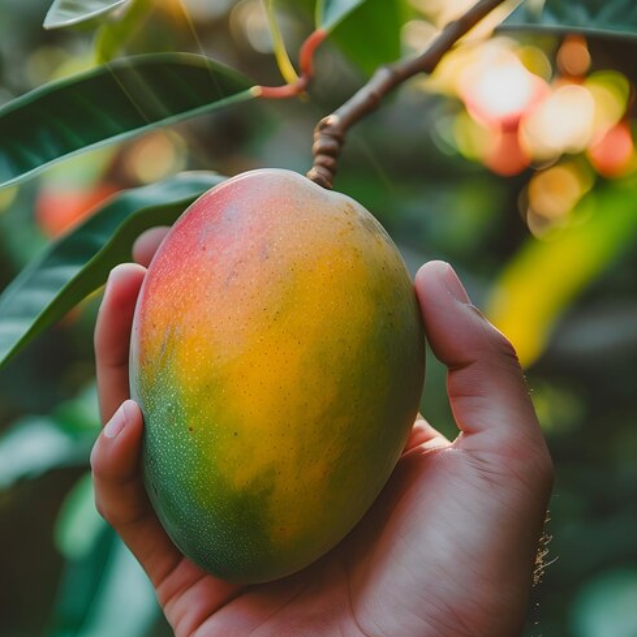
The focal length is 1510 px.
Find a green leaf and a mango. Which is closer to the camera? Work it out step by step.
Green leaf: pixel (65, 279), depth ~ 47.7 cm
Mango: pixel (271, 373), depth ~ 41.2 cm
Compare the depths: 41.2 < 47.7
Answer: mango
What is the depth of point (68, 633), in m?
0.609
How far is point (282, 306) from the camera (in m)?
0.414
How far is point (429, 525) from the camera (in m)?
0.472
